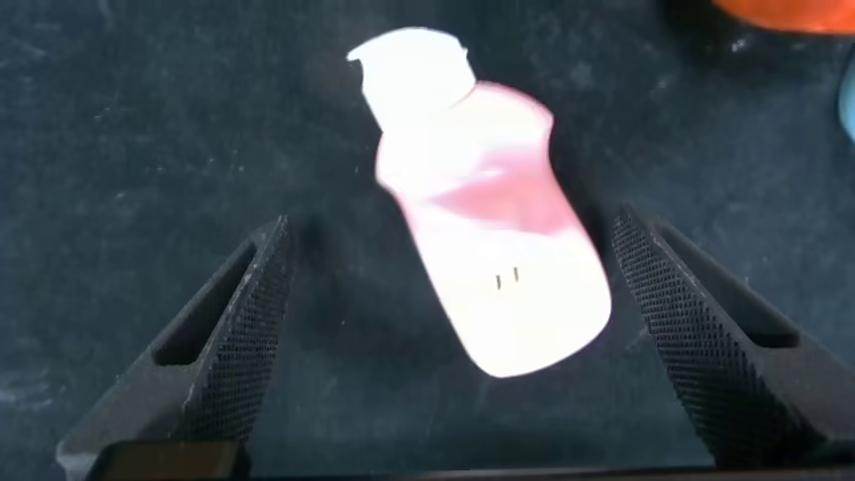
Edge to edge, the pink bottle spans 44 mm.
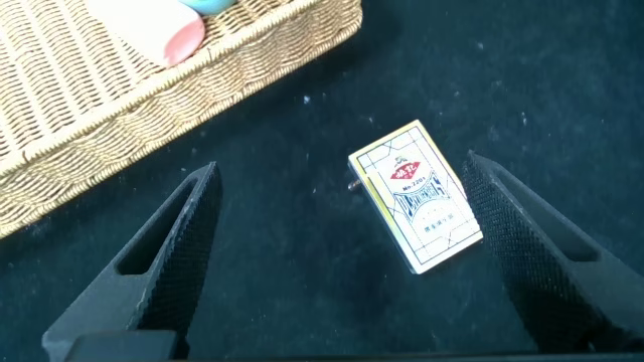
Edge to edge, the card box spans 61 mm.
